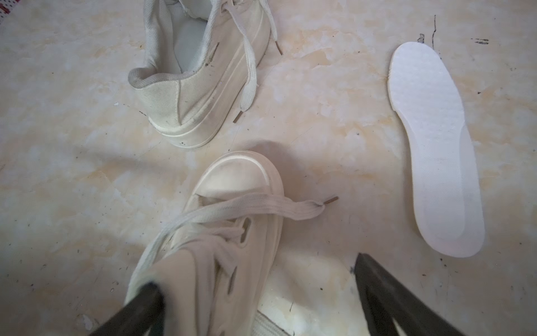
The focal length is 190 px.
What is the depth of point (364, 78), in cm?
25.2
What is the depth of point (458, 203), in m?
0.190
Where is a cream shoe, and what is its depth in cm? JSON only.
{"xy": [205, 37], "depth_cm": 17.7}
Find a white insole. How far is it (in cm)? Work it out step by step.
Location: (426, 102)
Edges: (414, 42), (460, 256)
Apparent size = sqrt((460 - 414)^2 + (256 - 42)^2) = 219 px
Real size: about 24.7 cm
Distance = focal length * real size / apparent size = 190 * 24.7 / 219 = 21.4 cm
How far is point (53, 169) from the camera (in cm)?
24.9
